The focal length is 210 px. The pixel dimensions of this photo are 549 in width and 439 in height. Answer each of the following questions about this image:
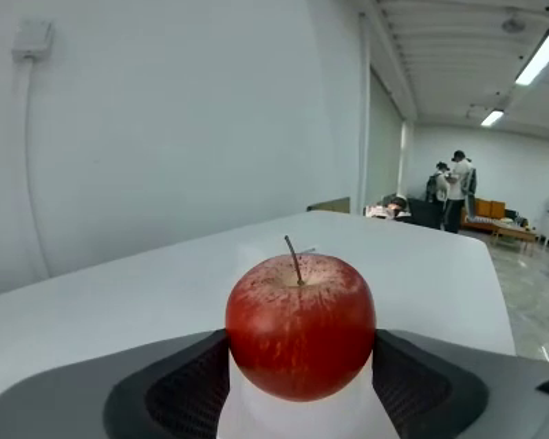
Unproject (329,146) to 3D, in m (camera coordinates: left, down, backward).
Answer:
(-0.328, -0.450, -1.205)

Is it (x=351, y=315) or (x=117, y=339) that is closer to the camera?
(x=351, y=315)

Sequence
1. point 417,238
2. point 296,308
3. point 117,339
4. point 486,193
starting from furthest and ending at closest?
1. point 486,193
2. point 417,238
3. point 117,339
4. point 296,308

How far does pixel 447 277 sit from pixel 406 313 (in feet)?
0.471

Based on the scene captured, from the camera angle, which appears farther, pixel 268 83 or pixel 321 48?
pixel 321 48

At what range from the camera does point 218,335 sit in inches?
3.02

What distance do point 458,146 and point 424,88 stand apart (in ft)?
6.873

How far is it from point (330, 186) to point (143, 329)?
126.0 centimetres

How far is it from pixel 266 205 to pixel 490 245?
4.927m

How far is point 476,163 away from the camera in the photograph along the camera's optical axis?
360.4 centimetres

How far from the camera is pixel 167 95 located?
48.8cm

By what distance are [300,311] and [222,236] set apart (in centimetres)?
48.2

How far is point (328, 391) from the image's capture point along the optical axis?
0.218 feet

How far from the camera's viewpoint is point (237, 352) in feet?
0.244

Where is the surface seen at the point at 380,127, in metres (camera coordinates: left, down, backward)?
(-1.487, -1.354, -2.626)

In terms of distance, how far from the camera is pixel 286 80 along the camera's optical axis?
82.2 cm

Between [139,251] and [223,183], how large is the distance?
1.069 ft

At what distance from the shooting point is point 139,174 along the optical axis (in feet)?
1.569

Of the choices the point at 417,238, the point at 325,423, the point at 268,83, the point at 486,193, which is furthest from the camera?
the point at 486,193

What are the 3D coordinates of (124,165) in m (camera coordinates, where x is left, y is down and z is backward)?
(0.362, -0.131, -0.447)

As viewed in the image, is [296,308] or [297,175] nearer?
[296,308]

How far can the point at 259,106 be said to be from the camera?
73.8cm

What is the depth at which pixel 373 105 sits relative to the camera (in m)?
2.284
